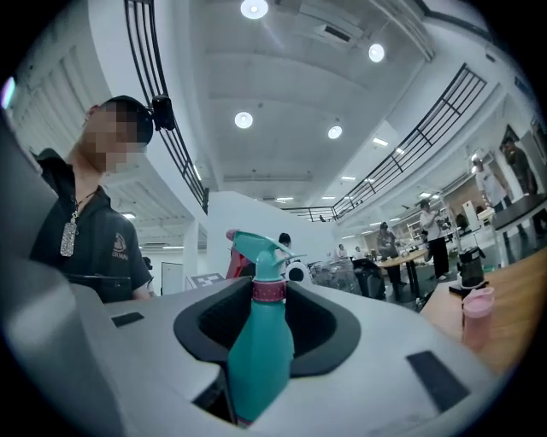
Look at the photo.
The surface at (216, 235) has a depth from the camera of 3.00m.
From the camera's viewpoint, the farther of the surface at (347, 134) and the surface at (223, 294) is the surface at (347, 134).
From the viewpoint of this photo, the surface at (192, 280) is 0.17m away.
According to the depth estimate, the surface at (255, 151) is 3.90m from the camera.
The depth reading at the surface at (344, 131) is 3.32m.
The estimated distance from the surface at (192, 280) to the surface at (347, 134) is 4.96m.
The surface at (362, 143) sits 3.53m from the camera.
